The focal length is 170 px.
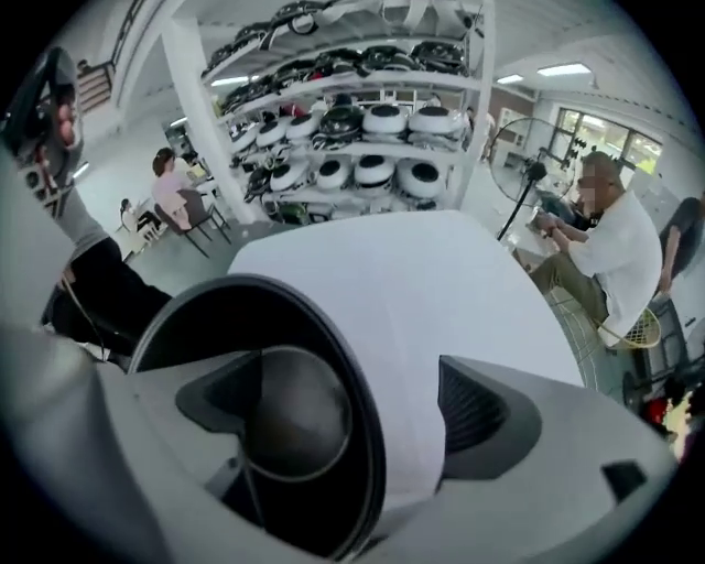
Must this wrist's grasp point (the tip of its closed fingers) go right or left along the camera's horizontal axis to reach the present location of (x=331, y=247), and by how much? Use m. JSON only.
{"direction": "left", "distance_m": 0.036}

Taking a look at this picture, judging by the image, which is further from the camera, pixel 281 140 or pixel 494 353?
pixel 281 140

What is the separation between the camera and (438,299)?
26.0 centimetres

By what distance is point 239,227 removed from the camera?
180.2 cm

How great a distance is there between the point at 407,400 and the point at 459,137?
1.272m

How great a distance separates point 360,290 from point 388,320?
70mm

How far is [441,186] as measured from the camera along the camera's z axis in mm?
948

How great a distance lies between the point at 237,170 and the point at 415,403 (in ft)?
6.914

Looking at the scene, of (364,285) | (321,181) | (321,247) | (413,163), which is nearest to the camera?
(364,285)

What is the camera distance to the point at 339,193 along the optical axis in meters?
1.271

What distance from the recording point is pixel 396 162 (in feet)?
3.517

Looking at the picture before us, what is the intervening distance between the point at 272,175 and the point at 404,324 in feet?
5.433

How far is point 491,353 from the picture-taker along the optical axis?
0.645ft

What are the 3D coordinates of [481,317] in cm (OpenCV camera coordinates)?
(21.7, 6.8, 23.0)

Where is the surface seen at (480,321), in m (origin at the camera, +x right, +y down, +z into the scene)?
(0.213, 0.072, 0.228)

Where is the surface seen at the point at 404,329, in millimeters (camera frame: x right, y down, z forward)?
(81, 80, 239)

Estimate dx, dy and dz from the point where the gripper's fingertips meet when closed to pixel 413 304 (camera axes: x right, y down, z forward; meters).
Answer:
(0.109, -0.008, 0.154)

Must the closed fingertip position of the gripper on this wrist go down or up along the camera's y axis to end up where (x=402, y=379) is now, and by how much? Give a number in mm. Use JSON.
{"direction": "down", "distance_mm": 86}

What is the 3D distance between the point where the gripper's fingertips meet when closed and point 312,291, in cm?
20.1

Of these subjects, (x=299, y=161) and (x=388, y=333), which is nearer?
(x=388, y=333)

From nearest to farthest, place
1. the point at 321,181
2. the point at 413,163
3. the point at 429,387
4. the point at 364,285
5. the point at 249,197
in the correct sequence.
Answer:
the point at 429,387, the point at 364,285, the point at 413,163, the point at 321,181, the point at 249,197

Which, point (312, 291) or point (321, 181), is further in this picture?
point (321, 181)

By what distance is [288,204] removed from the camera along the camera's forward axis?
1621 millimetres

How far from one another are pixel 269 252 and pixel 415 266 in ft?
1.053

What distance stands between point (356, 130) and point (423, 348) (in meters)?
1.247

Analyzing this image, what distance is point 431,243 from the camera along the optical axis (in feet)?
1.093

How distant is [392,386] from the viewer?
0.196m
